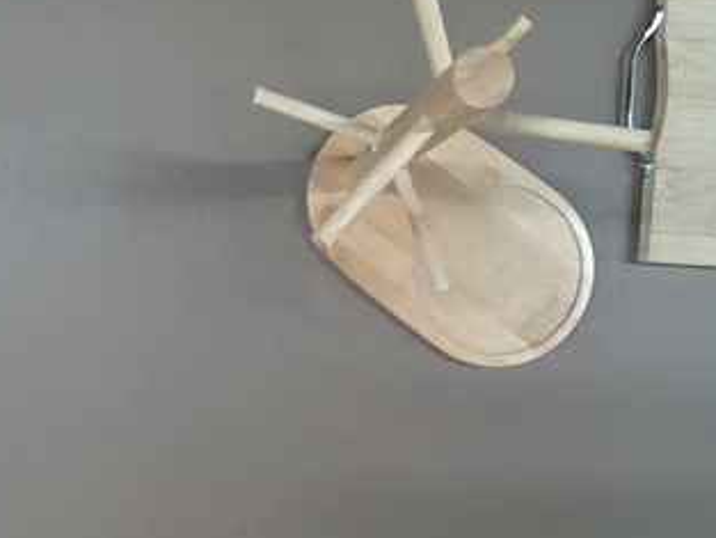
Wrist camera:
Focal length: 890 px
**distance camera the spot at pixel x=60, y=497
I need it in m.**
0.604

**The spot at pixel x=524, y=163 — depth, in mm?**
662

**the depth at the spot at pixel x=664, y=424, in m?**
0.674

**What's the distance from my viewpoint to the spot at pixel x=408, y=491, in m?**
0.643

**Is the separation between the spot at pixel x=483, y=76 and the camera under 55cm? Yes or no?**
Yes

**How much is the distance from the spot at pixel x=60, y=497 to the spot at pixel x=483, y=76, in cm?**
42.9

